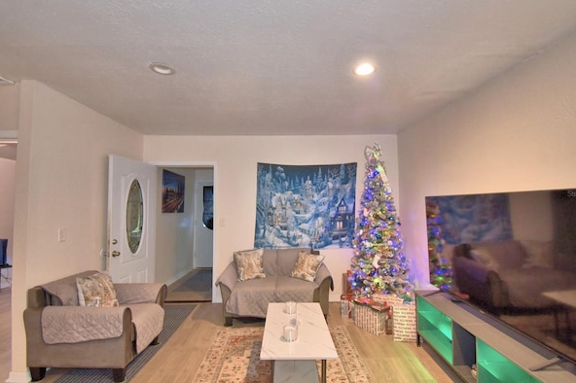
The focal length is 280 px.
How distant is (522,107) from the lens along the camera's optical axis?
206 cm

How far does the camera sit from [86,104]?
3.02 metres

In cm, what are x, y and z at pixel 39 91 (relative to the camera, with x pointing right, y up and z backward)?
(-221, 89, -249)

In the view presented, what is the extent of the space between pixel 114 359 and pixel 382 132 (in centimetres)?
418

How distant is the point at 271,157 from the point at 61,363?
327 cm

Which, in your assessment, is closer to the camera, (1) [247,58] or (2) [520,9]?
(2) [520,9]

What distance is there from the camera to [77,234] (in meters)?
2.92

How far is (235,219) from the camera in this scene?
170 inches

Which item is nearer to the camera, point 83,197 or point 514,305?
point 514,305

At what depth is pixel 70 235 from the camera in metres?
2.82

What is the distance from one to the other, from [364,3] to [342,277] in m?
3.60

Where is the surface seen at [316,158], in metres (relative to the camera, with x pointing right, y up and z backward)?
(0.46, 0.51, -4.37)

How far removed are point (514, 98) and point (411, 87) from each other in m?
0.79

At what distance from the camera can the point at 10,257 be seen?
512cm

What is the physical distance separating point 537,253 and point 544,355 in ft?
2.05

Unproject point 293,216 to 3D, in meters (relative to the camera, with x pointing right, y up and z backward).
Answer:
(0.09, -0.39, -4.30)

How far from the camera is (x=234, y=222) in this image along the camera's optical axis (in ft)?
14.1

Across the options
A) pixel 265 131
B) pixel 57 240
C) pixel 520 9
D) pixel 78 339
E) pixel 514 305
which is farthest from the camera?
pixel 265 131

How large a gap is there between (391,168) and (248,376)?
345 centimetres

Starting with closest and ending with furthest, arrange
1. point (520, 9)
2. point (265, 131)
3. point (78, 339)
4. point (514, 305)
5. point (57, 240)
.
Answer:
point (520, 9), point (514, 305), point (78, 339), point (57, 240), point (265, 131)

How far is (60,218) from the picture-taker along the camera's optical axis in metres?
2.71

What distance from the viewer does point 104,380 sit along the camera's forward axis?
2.36 m

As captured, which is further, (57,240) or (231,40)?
(57,240)
